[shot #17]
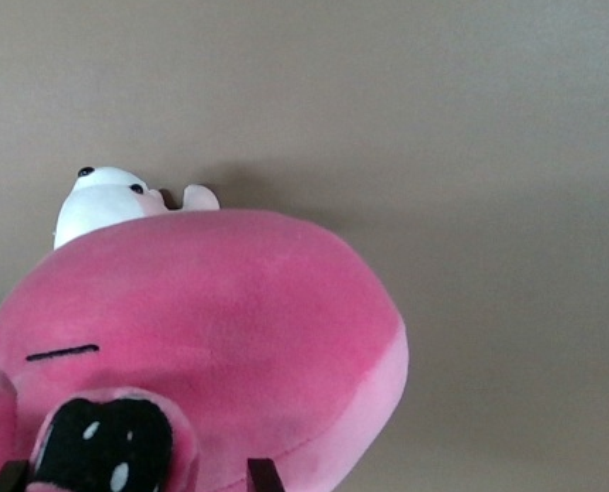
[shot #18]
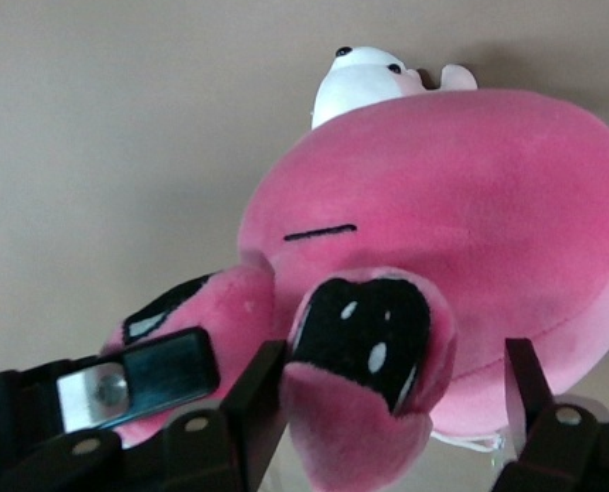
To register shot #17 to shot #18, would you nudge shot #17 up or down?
up

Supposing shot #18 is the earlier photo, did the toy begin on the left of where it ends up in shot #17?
no

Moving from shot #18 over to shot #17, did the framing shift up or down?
up

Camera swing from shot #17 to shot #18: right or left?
left

